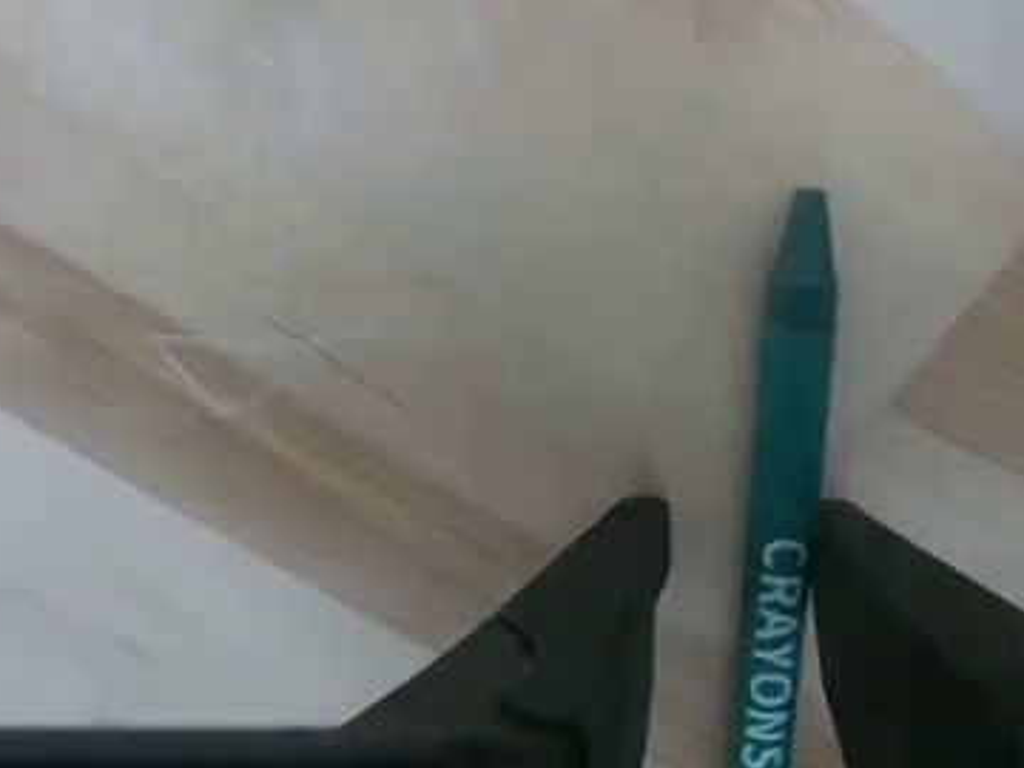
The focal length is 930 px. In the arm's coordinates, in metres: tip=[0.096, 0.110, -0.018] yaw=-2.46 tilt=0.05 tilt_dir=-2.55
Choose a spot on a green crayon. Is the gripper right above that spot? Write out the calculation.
Green crayon: pixel (772, 530)
Where the gripper would land: (731, 539)
Offset right in the image ≈ 0.003 m
Offset up in the image ≈ 0.005 m
Image right, in the arm's axes = (cos(yaw), sin(yaw)) = (cos(-2.46), sin(-2.46)) = (-0.777, -0.630)
Image up, in the arm's axes = (-sin(yaw), cos(yaw)) = (0.630, -0.777)
Move = offset right × image right + offset up × image up = 0.003 × (-0.777, -0.630) + 0.005 × (0.630, -0.777) = (0.001, -0.006) m
New position = tip + move = (0.096, 0.110) + (0.001, -0.006) = (0.097, 0.104) m
Length of the move = √(0.001² + (-0.006)²) = 0.006 m
Lined up (within 0.02 m)? 0.006 < 0.02, so yes
